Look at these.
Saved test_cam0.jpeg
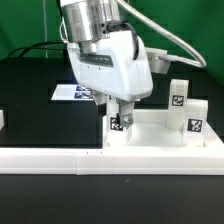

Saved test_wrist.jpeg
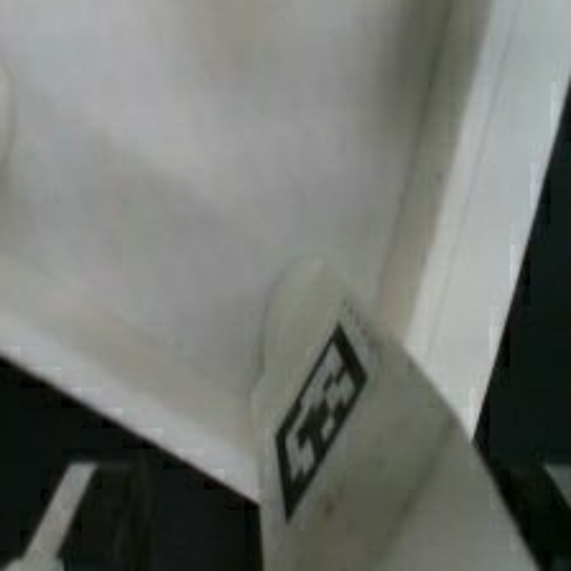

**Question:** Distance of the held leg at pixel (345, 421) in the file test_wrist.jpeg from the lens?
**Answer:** 6.7 centimetres.

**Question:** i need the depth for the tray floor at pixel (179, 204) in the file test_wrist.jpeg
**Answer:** 12.9 centimetres.

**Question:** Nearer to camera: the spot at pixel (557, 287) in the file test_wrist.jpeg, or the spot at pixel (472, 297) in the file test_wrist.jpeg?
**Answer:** The spot at pixel (472, 297) in the file test_wrist.jpeg.

